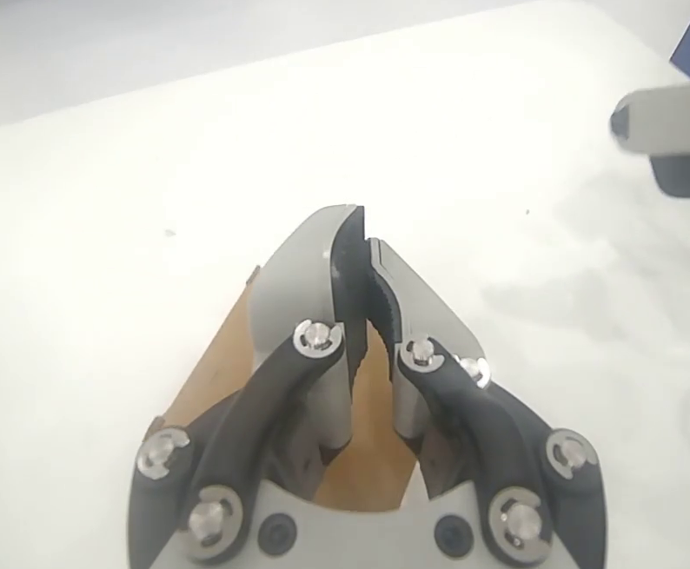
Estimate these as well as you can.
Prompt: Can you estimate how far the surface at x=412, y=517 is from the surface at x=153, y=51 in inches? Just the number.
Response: 78.8

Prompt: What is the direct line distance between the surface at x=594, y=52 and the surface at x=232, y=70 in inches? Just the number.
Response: 14.0

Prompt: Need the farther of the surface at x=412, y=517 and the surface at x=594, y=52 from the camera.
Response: surface at x=594, y=52

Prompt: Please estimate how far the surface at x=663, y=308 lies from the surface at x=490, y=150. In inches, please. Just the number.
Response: 6.4

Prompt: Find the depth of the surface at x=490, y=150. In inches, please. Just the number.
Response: 12.5

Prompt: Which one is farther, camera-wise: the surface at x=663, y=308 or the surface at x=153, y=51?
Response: surface at x=153, y=51

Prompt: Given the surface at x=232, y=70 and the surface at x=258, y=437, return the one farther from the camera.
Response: surface at x=232, y=70

